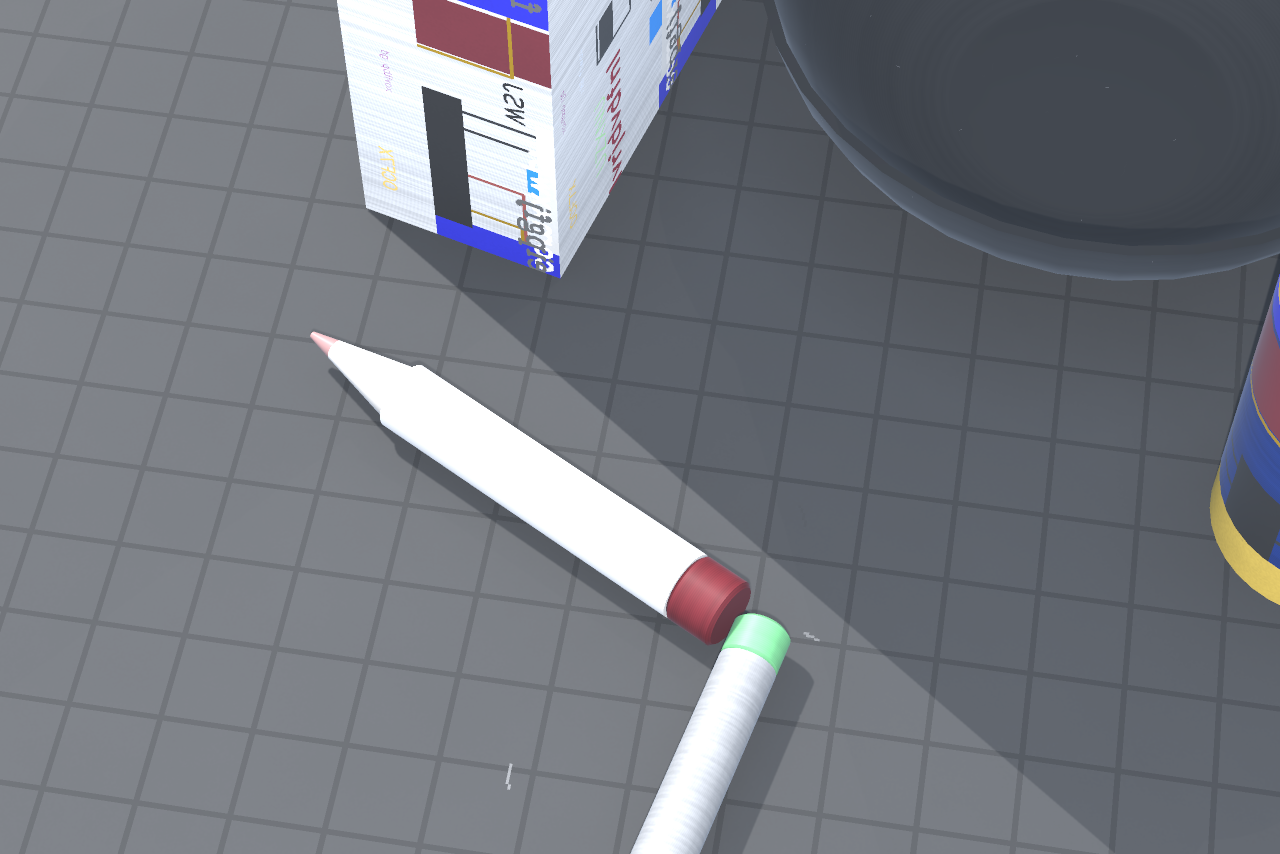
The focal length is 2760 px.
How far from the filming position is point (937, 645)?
26.99 inches

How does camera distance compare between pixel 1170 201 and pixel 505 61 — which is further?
pixel 1170 201

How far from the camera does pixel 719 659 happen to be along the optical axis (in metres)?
0.671

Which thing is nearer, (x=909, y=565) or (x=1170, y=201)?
(x=909, y=565)

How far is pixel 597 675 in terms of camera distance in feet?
2.235

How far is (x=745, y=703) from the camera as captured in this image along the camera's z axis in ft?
2.171

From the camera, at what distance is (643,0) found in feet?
2.391

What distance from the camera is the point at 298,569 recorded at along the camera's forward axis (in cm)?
69.8

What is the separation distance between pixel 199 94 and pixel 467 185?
101 mm

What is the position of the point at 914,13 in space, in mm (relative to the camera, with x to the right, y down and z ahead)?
(78, -118, 787)

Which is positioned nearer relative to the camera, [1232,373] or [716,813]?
[716,813]

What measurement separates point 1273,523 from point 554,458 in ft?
0.584

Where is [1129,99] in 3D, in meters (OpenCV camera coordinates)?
(0.138, -0.092, 0.777)

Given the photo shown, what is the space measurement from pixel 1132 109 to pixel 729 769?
0.784 feet

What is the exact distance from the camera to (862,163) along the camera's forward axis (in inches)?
27.64

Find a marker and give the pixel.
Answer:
(547, 492)

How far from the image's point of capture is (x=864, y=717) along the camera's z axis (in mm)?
675

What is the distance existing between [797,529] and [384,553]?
0.345 ft
